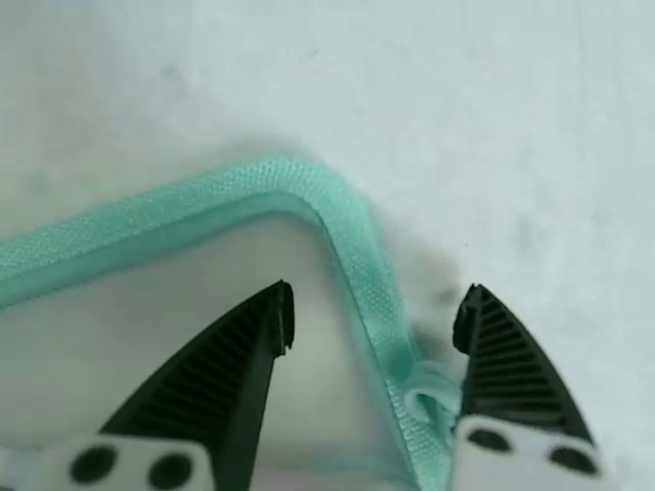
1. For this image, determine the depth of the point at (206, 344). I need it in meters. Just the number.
0.106
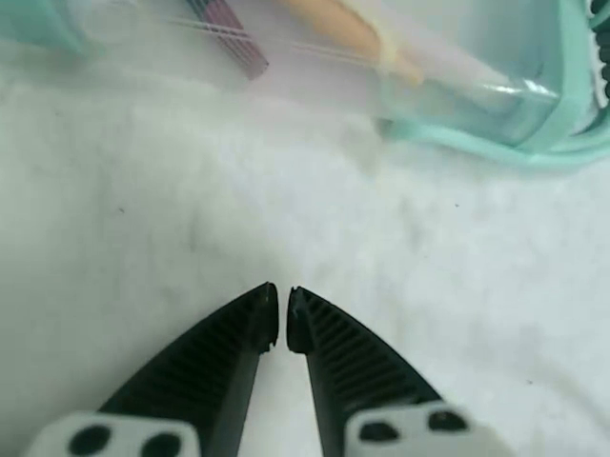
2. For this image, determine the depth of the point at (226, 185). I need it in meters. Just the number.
0.166
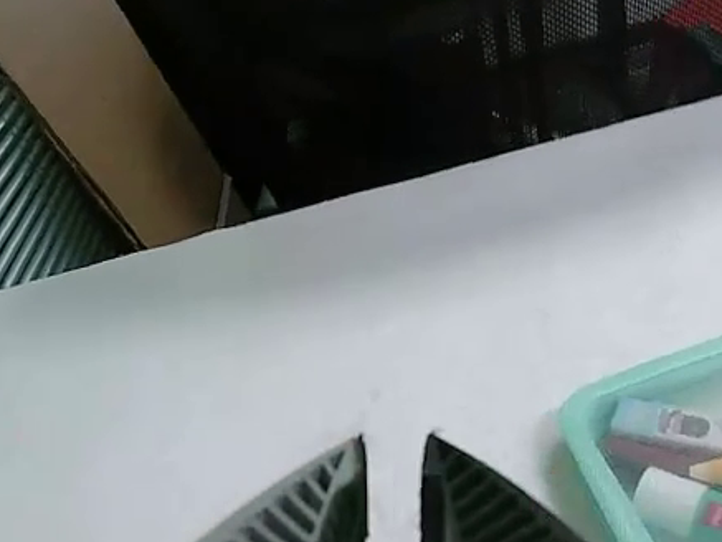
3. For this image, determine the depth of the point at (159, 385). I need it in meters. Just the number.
0.415
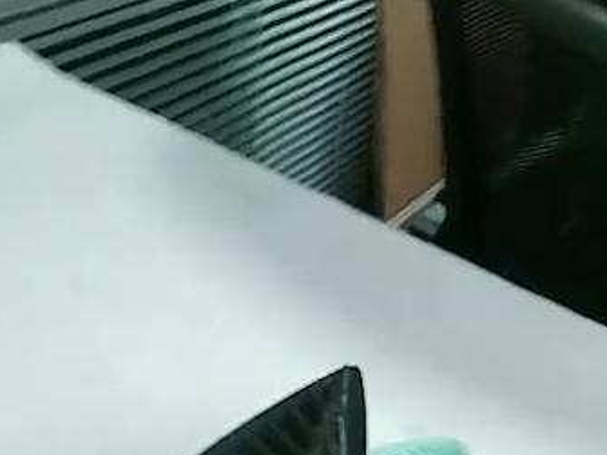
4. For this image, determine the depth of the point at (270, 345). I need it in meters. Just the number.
0.447
